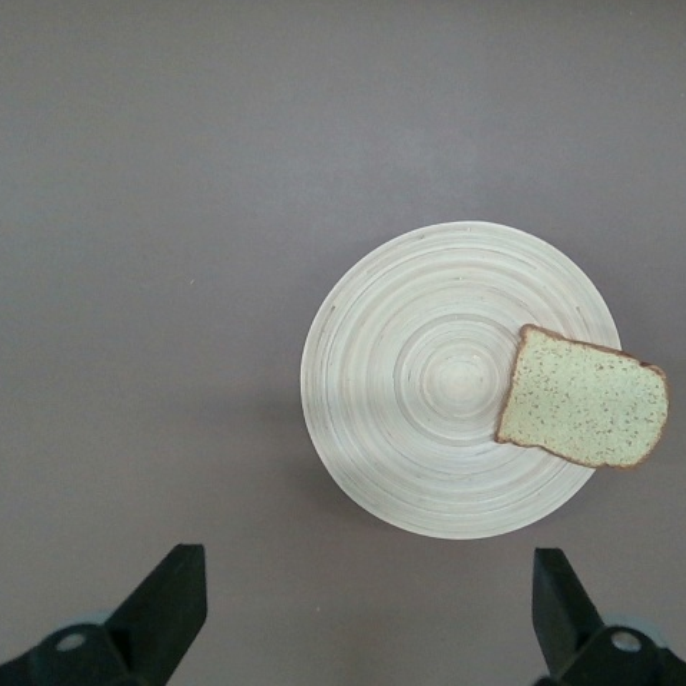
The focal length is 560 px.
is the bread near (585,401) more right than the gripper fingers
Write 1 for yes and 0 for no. 1
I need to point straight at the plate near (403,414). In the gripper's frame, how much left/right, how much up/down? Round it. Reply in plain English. It's 0.01 metres right and 0.04 metres down.
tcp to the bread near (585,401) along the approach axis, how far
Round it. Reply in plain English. 0.34 metres along the approach axis.
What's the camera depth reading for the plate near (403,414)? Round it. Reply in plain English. Around 0.54 metres.
